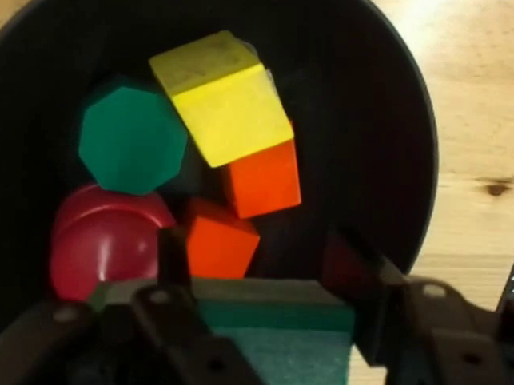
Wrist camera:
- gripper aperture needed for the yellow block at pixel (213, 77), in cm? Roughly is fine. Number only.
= 3
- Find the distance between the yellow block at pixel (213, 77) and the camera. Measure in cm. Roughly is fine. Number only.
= 20
